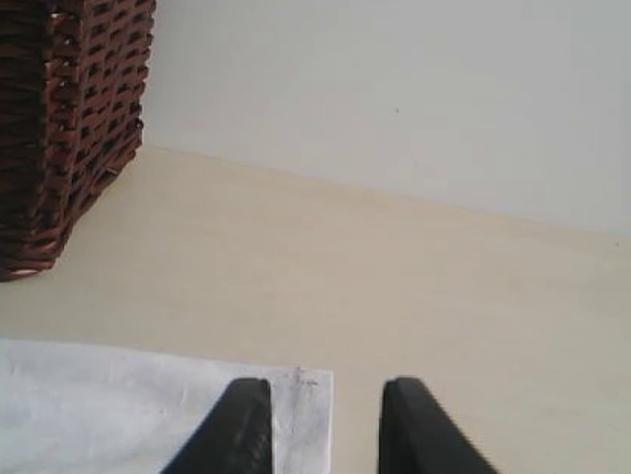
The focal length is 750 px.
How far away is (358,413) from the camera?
419mm

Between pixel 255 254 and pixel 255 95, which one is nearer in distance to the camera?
pixel 255 254

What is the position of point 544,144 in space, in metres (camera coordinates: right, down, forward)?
(0.200, -0.081, 0.655)

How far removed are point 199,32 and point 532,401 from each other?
0.385 metres

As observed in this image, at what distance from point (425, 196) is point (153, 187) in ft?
0.802

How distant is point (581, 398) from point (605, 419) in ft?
0.065

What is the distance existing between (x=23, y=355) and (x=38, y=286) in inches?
2.67

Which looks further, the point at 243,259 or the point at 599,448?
the point at 243,259

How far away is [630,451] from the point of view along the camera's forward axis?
43.8 centimetres

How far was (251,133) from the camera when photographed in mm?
663

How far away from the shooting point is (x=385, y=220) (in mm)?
638

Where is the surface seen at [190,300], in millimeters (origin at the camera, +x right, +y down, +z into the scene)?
(-80, 40, 481)

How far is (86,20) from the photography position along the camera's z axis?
0.408m

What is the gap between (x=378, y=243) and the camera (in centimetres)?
59.7

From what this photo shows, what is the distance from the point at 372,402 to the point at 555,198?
33.9cm

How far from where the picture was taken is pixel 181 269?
50.8cm

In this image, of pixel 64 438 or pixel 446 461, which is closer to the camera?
pixel 446 461

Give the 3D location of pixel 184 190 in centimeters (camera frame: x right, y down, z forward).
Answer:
(-10.6, -3.8, 61.0)

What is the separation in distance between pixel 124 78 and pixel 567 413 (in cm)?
36.9

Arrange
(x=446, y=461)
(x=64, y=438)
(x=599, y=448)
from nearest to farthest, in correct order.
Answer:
(x=446, y=461), (x=64, y=438), (x=599, y=448)

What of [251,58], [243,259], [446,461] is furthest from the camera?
[251,58]

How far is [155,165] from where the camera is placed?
638mm

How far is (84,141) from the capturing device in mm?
477
